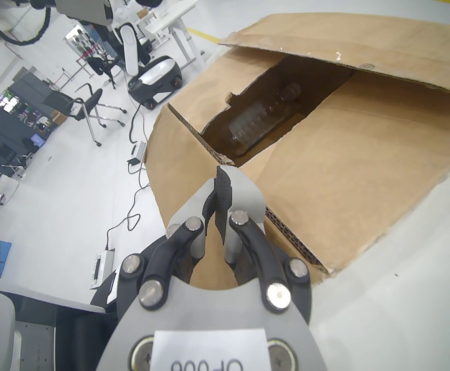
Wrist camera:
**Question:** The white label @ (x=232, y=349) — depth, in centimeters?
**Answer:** Estimated at 4.5 centimeters.

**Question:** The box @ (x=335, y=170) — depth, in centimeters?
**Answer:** Estimated at 11.9 centimeters.

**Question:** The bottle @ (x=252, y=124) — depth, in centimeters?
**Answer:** Estimated at 34.3 centimeters.

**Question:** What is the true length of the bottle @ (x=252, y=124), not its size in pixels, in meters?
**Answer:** around 0.174 meters

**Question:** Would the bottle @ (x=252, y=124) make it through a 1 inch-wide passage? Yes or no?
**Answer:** No

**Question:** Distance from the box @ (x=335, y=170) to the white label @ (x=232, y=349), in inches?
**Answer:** Somewhere around 4.9 inches.

